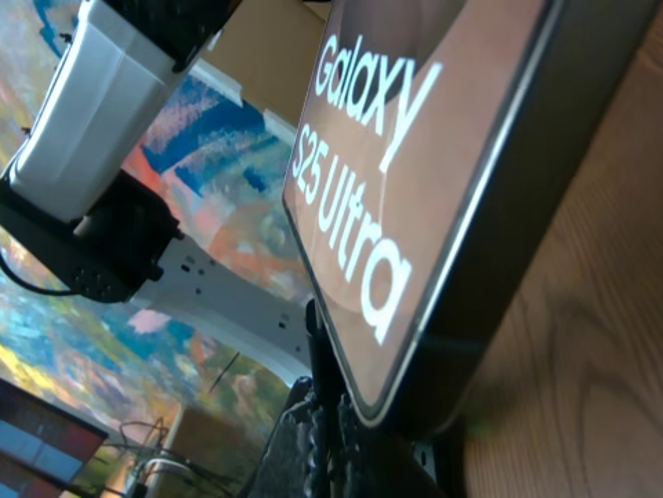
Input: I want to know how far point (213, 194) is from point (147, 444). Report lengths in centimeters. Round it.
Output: 101
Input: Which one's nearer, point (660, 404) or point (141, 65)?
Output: point (141, 65)
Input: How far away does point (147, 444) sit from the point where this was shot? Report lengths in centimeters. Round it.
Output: 153
